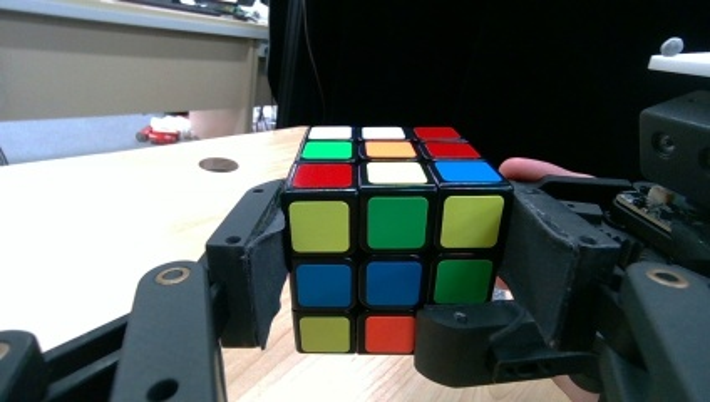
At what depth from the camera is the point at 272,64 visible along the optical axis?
1599mm

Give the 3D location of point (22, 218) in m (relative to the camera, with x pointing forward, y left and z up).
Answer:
(0.300, 0.277, -0.015)

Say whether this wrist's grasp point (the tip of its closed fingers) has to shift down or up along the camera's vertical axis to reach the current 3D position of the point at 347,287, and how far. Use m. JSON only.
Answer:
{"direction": "down", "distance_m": 0.021}

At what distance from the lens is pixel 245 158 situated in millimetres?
500

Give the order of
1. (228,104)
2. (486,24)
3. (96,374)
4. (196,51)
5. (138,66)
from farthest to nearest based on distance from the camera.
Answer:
(228,104) > (196,51) > (138,66) > (486,24) > (96,374)

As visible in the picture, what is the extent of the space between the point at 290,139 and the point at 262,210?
536 mm

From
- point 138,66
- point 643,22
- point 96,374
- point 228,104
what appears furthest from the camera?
point 228,104

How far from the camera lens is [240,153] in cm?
51.2

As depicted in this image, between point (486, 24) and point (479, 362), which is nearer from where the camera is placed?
point (479, 362)

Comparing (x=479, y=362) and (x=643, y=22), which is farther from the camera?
(x=643, y=22)

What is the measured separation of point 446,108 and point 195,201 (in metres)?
1.01

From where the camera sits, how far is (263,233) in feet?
0.26

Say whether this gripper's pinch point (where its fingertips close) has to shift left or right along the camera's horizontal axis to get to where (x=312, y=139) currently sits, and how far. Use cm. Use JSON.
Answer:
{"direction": "left", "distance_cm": 2.5}

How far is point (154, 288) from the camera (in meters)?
0.07

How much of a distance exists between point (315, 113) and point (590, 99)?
103.6cm

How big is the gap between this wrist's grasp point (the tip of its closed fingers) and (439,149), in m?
0.02

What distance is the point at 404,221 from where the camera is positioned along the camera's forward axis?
0.293ft

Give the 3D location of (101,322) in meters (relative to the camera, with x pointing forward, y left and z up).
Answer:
(0.227, 0.160, -0.077)

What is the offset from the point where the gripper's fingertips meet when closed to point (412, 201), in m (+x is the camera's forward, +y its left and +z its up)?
(-0.024, -0.004, 0.002)

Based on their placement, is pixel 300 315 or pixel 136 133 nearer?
pixel 300 315

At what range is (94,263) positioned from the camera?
0.27 m

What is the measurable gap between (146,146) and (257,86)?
74.6cm

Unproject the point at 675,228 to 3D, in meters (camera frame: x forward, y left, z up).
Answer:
(0.128, -0.114, -0.010)

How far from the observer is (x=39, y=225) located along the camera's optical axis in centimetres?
29.6

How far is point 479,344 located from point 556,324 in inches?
1.16

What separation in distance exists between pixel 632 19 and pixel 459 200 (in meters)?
1.04

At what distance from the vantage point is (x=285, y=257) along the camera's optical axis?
0.304 ft
